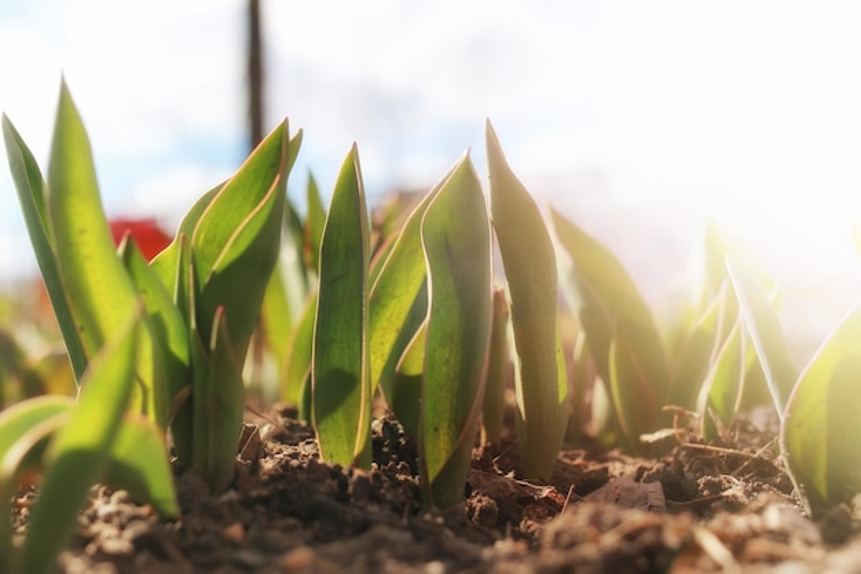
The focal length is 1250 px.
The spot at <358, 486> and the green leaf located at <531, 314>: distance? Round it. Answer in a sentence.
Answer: My estimate is 8 cm.
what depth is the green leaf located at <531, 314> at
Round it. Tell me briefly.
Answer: Estimated at 38 cm.
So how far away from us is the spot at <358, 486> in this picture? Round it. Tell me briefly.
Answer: Close to 35 cm.
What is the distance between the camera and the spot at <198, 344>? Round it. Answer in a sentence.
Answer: It's roughly 34 cm from the lens.
